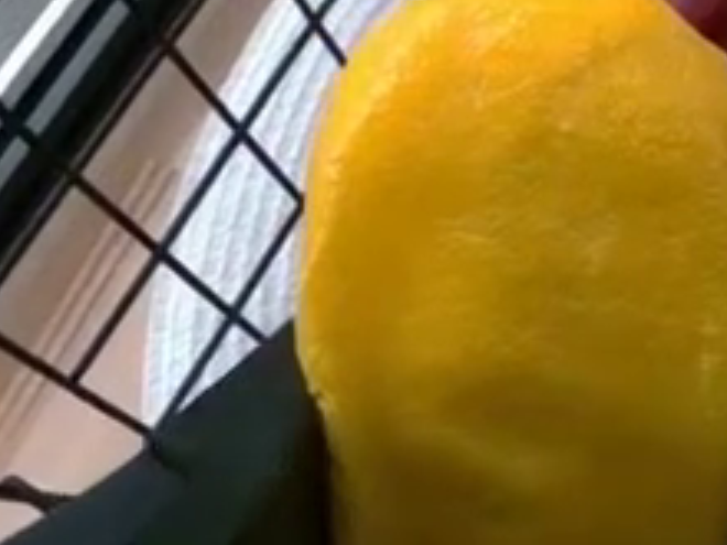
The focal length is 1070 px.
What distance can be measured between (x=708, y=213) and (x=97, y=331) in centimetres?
22.0

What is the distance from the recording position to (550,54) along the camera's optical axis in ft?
0.250

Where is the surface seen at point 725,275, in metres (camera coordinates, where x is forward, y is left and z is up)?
(0.079, -0.027, 0.000)

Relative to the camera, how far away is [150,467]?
0.245 ft

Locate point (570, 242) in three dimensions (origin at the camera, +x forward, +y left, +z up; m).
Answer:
(0.077, -0.015, 0.002)

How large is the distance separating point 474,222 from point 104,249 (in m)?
0.221

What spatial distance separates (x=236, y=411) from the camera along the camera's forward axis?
0.083 meters

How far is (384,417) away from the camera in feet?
0.271

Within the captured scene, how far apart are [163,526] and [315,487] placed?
24 millimetres

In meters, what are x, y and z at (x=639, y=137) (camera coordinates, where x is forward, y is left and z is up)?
(0.076, -0.020, 0.010)

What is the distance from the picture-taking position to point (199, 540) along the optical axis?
6.5 centimetres

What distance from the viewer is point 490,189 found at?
0.253 feet

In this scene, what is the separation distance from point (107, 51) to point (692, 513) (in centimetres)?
25.0

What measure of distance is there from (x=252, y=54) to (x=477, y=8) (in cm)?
22.4

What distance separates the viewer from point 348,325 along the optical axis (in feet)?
0.269

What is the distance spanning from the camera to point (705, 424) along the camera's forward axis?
0.264ft

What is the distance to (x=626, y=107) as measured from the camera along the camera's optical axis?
76mm
